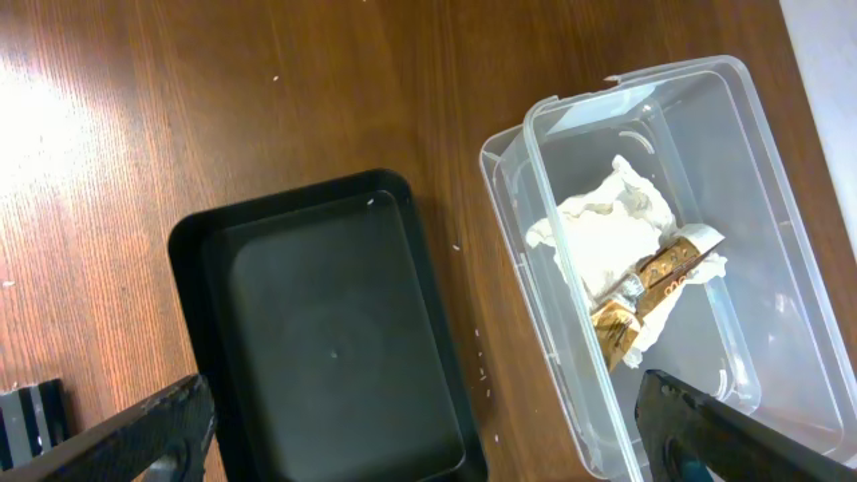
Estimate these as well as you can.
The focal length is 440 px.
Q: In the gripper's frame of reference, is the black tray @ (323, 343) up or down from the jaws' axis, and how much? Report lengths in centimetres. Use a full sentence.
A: The gripper's vertical error to the black tray @ (323, 343), expressed in its own frame, is 16.4 cm down.
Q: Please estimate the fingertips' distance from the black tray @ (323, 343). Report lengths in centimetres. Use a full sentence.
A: The Euclidean distance from the gripper fingertips to the black tray @ (323, 343) is 28.8 cm.
